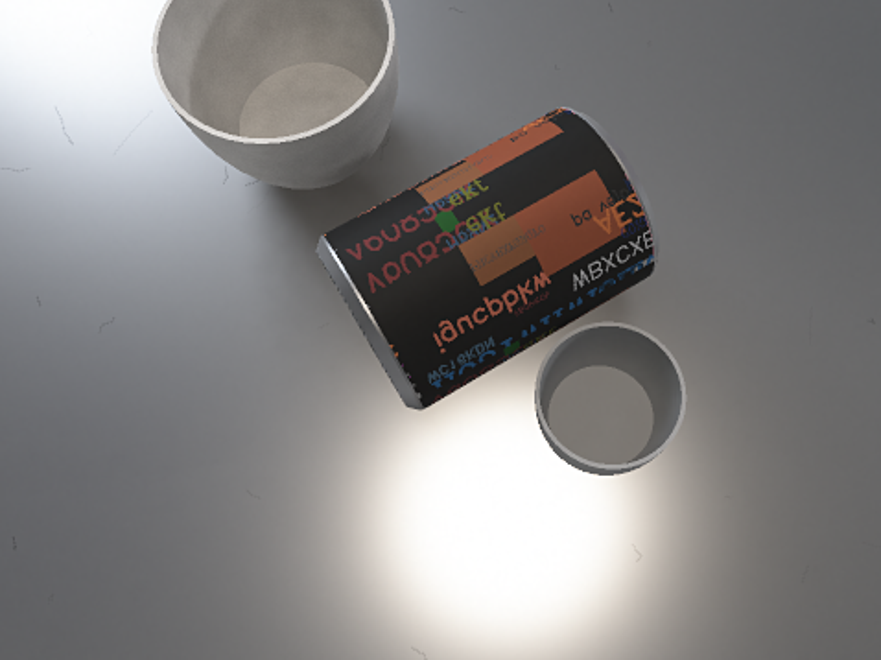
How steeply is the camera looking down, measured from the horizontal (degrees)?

~71°

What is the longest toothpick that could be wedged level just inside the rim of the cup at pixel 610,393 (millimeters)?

~51 mm

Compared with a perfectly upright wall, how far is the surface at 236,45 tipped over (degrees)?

~16°

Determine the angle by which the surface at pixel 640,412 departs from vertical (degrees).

~89°

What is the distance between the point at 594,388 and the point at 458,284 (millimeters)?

~85 mm

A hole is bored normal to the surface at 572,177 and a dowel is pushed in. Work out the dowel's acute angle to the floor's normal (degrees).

~5°

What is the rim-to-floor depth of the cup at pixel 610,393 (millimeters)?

~38 mm

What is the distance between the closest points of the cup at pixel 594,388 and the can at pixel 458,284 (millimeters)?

~5 mm

